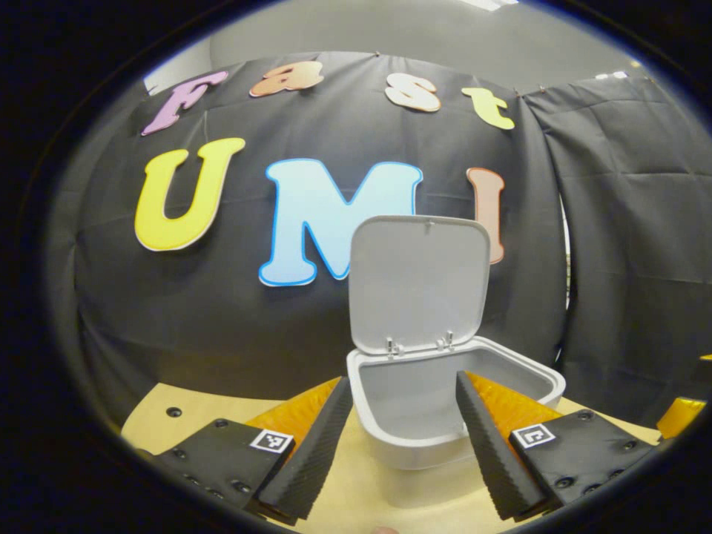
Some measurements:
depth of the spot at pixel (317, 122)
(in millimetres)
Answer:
579 millimetres, roughly.
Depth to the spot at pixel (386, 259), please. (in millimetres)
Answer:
325 millimetres or so.
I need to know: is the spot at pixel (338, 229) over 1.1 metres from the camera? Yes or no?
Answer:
No
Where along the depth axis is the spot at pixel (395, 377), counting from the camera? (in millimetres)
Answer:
I'd estimate 319 millimetres.
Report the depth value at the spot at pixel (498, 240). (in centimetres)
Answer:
The depth is 71.8 centimetres.
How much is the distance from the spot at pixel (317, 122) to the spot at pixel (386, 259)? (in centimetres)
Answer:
About 56.3 centimetres.
